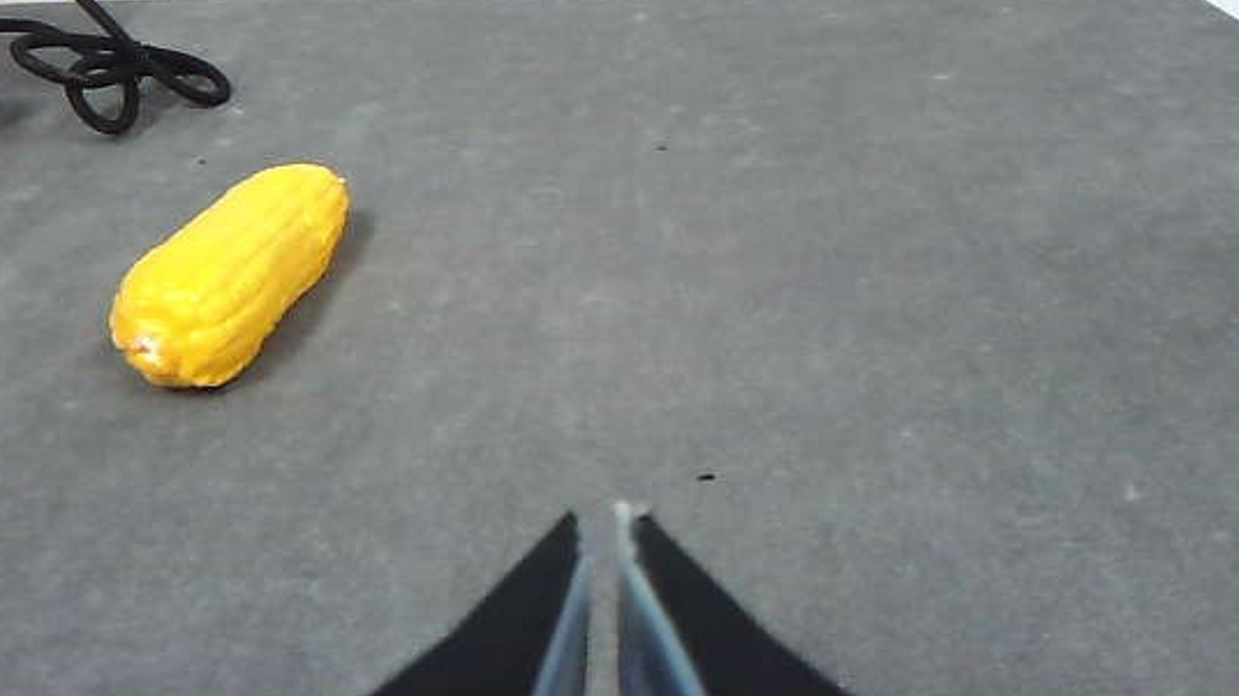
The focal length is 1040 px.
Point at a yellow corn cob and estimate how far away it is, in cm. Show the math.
Location: (209, 292)
Edge pixels: (187, 222), (280, 315)
Span in pixels = √((280 − 187)² + (315 − 222)²) = 132 px
Physical span ≈ 4.5 cm
Distance = focal length × physical span / span in pixels = 1040 × 4.5 / 132 = 35.5 cm
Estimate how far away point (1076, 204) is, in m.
0.44
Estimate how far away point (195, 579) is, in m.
0.28
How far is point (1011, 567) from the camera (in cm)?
27.8
